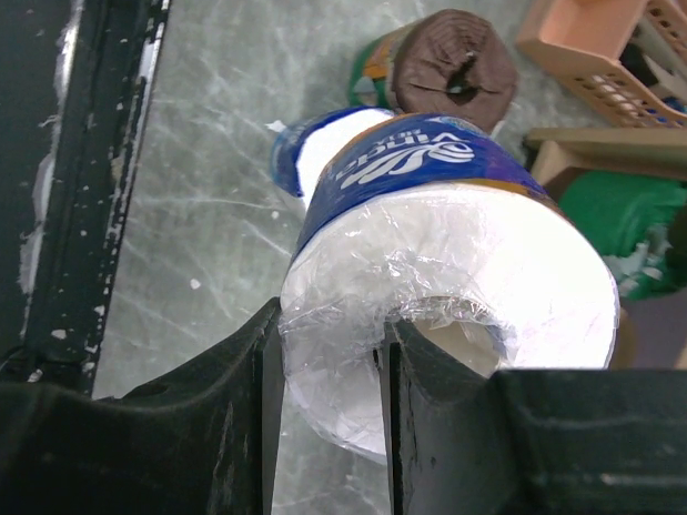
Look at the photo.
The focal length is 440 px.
Camera distance of the blue-wrapped paper towel roll near (434,245)?
1) 11.7 centimetres
2) 6.0 centimetres
1) 11.7 centimetres
Camera distance of the surface at (111,164)?
1) 39.3 centimetres
2) 55.1 centimetres
1) 39.3 centimetres
Camera distance of the surface at (114,295)?
1) 88.6 centimetres
2) 20.4 centimetres
3) 184.8 centimetres
4) 42.5 centimetres
4) 42.5 centimetres
Camera distance of the surface at (643,210)?
1) 56.9 centimetres
2) 35.8 centimetres
2) 35.8 centimetres
Camera distance of the surface at (120,182)?
1) 39.9 centimetres
2) 21.8 centimetres
3) 72.9 centimetres
1) 39.9 centimetres
